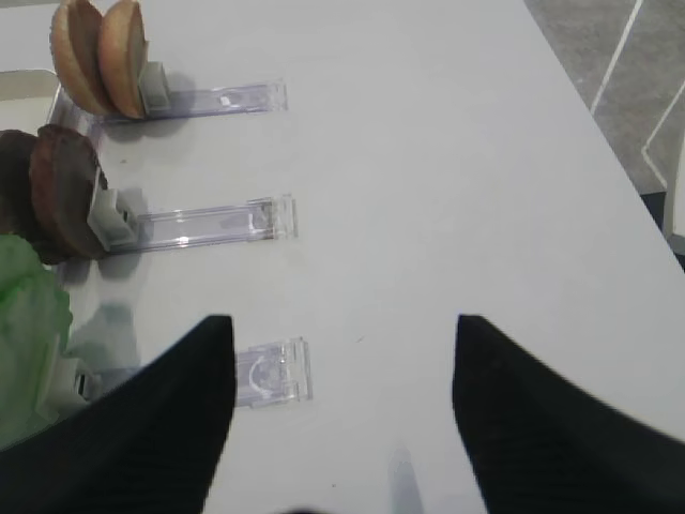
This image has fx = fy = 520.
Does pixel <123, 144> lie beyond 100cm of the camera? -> No
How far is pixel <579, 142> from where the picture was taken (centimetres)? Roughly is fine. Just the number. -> 45
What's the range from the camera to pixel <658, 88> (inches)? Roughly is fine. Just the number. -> 64
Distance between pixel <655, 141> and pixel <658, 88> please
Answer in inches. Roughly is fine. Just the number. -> 9
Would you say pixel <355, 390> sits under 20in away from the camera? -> Yes
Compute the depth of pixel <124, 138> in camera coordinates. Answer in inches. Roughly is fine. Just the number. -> 17
